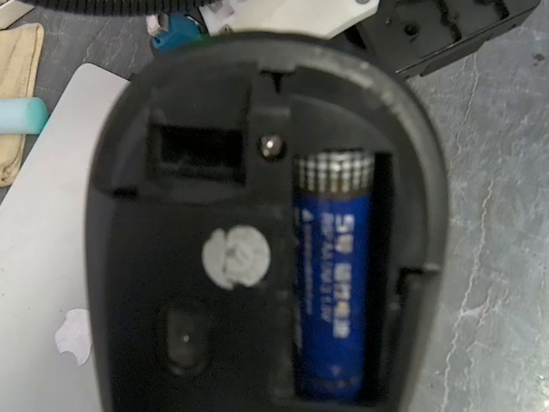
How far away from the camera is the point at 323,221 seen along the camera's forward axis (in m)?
0.067

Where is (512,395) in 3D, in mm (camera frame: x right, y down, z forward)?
(116, 87, 224)

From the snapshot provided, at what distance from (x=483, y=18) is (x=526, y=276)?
13.1 cm

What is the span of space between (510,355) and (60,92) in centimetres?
33.9

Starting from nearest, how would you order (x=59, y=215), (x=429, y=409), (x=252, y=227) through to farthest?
(x=252, y=227) → (x=429, y=409) → (x=59, y=215)

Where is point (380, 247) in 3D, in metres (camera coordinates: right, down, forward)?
(0.016, 0.006, 0.069)

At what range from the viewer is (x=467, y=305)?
0.776ft

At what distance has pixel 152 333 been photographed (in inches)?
2.68

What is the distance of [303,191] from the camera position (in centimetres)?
6.7

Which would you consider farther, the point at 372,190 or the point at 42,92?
the point at 42,92

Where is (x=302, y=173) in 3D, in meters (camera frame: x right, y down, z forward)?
(0.004, -0.005, 0.066)

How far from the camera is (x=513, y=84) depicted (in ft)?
0.843

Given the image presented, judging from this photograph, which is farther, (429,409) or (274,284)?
(429,409)

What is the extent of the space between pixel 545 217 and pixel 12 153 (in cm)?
35.1

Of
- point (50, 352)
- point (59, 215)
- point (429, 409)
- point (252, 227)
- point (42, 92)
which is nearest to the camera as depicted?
point (252, 227)

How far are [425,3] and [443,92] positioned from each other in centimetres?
10.7

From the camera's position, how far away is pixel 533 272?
0.767 ft

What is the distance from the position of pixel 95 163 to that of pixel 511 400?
234 millimetres

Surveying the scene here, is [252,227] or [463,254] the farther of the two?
[463,254]

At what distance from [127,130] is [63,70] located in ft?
1.033

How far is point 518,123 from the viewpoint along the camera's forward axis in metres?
0.252

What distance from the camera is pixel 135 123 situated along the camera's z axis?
6.3 cm

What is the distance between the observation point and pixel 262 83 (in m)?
0.061
